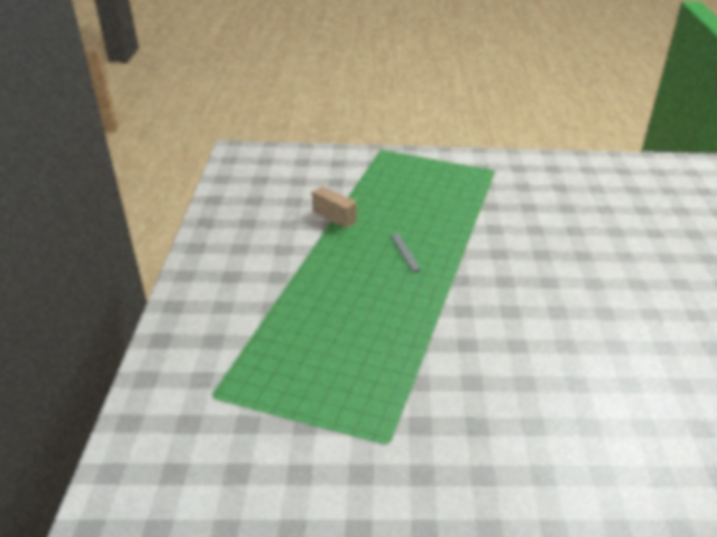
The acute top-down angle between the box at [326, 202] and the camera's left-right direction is 40°.
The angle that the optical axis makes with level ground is 39°.
